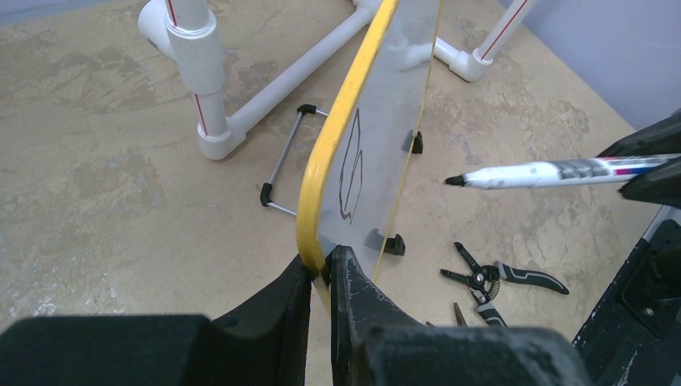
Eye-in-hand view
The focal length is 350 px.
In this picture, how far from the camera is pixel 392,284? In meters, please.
About 0.385 m
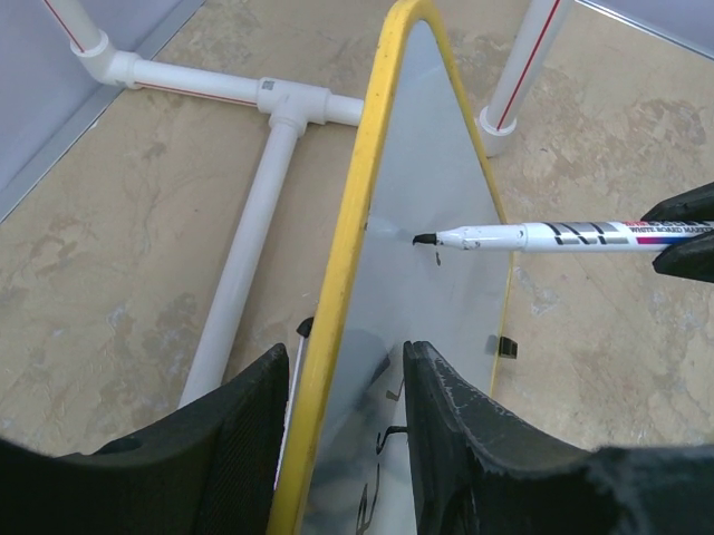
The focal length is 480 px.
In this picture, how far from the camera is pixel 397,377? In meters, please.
About 0.157 m
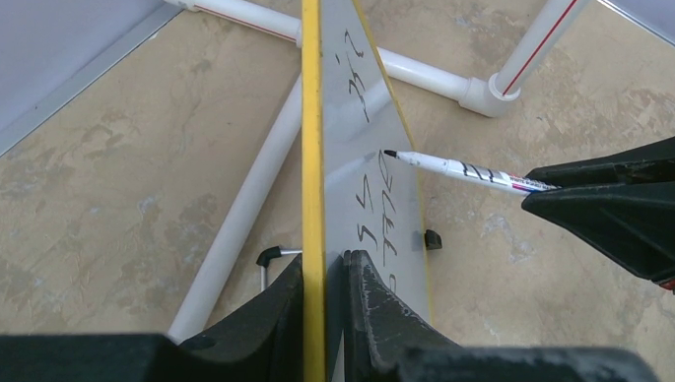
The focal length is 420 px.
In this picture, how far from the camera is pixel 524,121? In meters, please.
About 0.461 m
